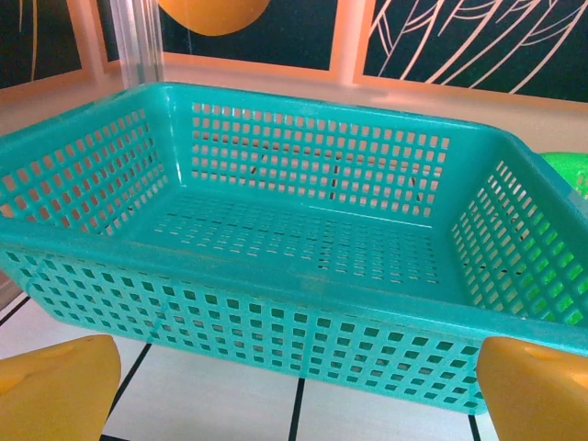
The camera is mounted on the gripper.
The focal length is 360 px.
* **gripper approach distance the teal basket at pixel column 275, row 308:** 6 centimetres
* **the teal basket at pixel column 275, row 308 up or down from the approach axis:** Down
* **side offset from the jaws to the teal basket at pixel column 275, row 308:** Left: 1 centimetre
